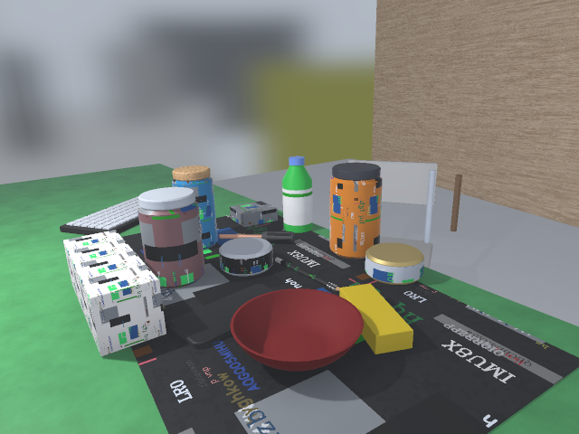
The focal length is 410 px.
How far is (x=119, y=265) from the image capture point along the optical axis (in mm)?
509

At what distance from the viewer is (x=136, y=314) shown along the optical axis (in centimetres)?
46.3

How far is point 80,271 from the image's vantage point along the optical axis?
1.622 ft

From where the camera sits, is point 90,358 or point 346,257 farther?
point 346,257

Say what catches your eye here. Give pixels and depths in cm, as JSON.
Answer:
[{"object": "screwdriver", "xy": [268, 236], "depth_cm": 75.2}, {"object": "block", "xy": [379, 319], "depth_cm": 46.6}, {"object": "can", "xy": [246, 256], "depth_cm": 62.3}]

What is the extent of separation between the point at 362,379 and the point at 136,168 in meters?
1.324

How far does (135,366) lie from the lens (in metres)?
0.438

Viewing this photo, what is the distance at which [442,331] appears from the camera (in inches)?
18.93

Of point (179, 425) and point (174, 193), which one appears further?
point (174, 193)

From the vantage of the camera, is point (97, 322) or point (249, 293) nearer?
point (97, 322)

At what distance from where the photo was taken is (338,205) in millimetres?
664

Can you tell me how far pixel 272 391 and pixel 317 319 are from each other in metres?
0.118

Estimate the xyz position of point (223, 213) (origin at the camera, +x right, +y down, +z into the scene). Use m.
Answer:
(-0.153, -0.007, 0.953)

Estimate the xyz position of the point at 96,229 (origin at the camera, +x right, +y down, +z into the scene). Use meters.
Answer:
(-0.386, 0.024, 0.830)

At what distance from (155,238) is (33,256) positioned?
0.319 meters

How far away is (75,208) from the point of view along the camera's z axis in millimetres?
1032

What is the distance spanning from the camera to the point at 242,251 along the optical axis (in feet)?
2.087

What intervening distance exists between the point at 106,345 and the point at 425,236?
1.789m
